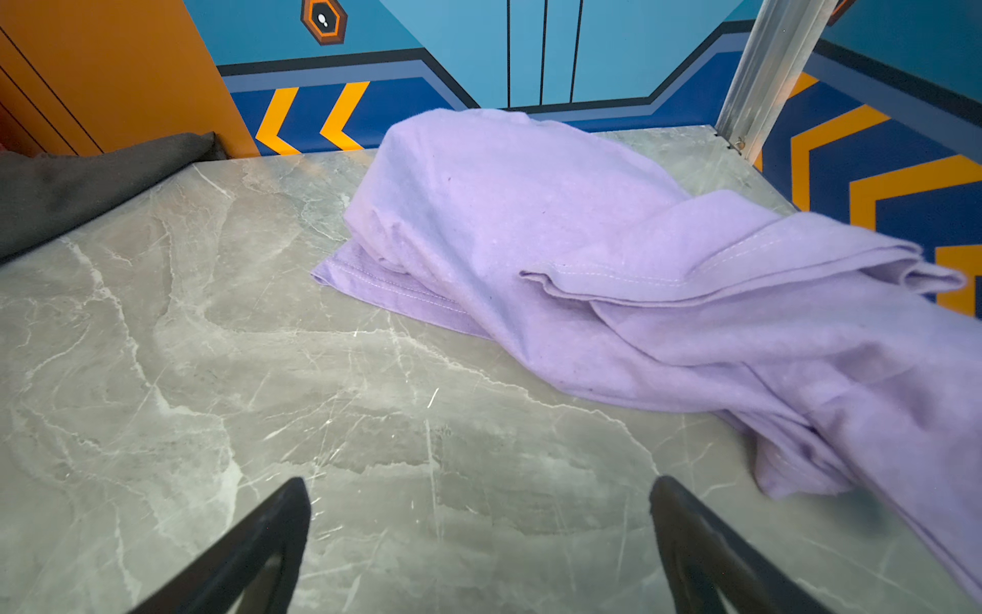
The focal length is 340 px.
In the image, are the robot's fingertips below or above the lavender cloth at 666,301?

The robot's fingertips appear below the lavender cloth at 666,301 in the image.

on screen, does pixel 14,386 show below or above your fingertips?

Pixel 14,386 appears above the fingertips in the picture.

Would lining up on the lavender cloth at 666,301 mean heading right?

Yes

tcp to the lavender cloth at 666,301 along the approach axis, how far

Roughly 0.077 meters ahead of the tips.

